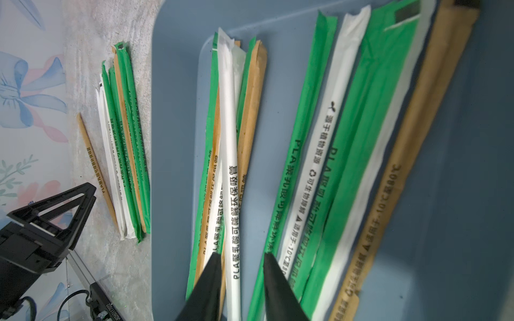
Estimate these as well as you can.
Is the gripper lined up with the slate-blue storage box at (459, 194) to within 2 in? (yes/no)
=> No.
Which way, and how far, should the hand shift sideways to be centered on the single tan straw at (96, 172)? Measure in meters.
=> Close to 0.265 m left.
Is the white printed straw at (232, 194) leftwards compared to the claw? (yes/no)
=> Yes.
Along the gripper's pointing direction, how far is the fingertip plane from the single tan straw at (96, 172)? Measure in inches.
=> Something like 8.2 in.
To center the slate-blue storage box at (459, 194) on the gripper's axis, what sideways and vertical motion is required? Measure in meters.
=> Move the gripper 0.097 m right and 0.038 m up.
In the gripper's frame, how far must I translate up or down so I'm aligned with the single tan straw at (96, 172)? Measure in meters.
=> The up/down offset of the single tan straw at (96, 172) from the tool axis, in the gripper's frame, is 0.070 m down.
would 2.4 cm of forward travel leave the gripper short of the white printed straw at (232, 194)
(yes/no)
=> Yes.
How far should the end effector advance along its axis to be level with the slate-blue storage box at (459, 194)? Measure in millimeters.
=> Something like 6 mm.
